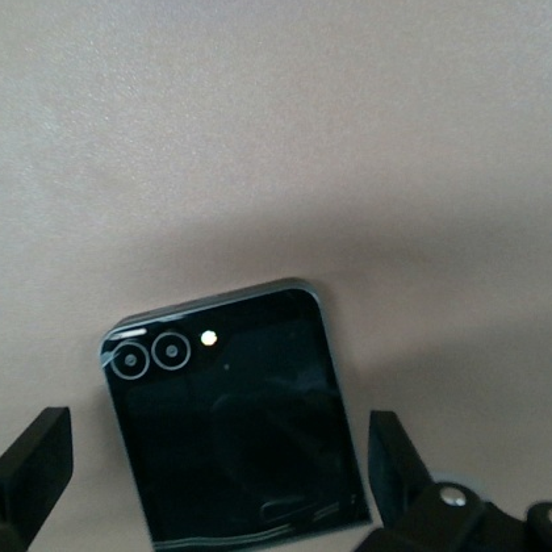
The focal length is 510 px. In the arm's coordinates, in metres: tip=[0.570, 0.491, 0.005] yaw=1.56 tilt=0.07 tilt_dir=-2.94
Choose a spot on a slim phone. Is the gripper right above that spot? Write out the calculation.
Slim phone: at (224, 388)
Spot straight below the gripper: (225, 420)
Error right in the image ≈ 0.000 m
Error up in the image ≈ 0.011 m
Image right, in the arm's axes = (cos(yaw), sin(yaw)) = (cos(1.56), sin(1.56)) = (0.011, 1.000)
Image up, in the arm's axes = (-sin(yaw), cos(yaw)) = (-1.000, 0.011)
Move = error right × image right + error up × image up = 0.000 × (0.011, 1.000) + 0.011 × (-1.000, 0.011) = (-0.011, 0.000) m
Goal = tip + move = (0.570, 0.491) + (-0.011, 0.000) = (0.559, 0.491) m
Length of the move = √((-0.011)² + 0.000²) = 0.011 m
Lined up (within 0.02 m)? 0.011 < 0.02, so yes
